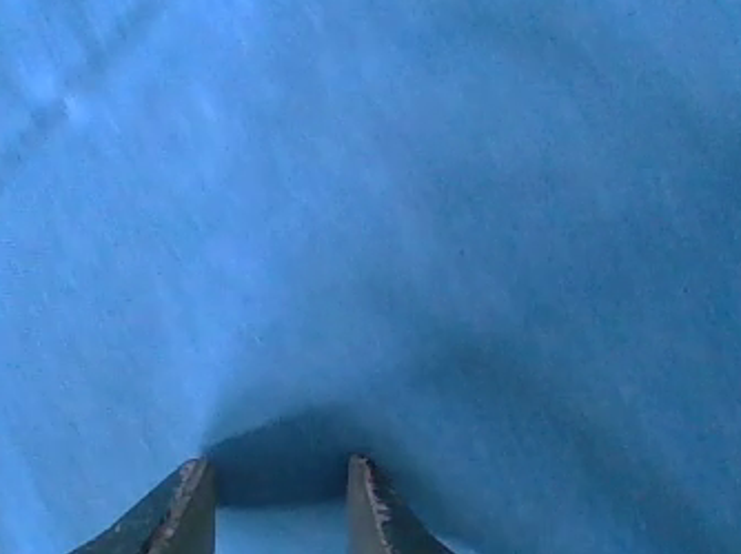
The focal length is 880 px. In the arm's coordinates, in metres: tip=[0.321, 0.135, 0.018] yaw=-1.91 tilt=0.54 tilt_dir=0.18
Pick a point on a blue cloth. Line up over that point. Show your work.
Blue cloth: pixel (560, 182)
Going straight down, the gripper lands at: (277, 484)
Offset right in the picture ~ 0.040 m
Offset up in the picture ~ 0.054 m
Picture right, in the arm's axes = (cos(yaw), sin(yaw)) = (cos(-1.91), sin(-1.91)) = (-0.333, -0.943)
Picture up, in the arm's axes = (-sin(yaw), cos(yaw)) = (0.943, -0.333)
Move = offset right * picture right + offset up * picture up = 0.040 * (-0.333, -0.943) + 0.054 * (0.943, -0.333) = (0.038, -0.056) m
Target = tip + move = (0.321, 0.135) + (0.038, -0.056) = (0.359, 0.079) m
Length of the move = sqrt(0.038**2 + (-0.056)**2) = 0.068 m
Lined up before the move (within 0.02 m)? 0.068 >= 0.02, so no
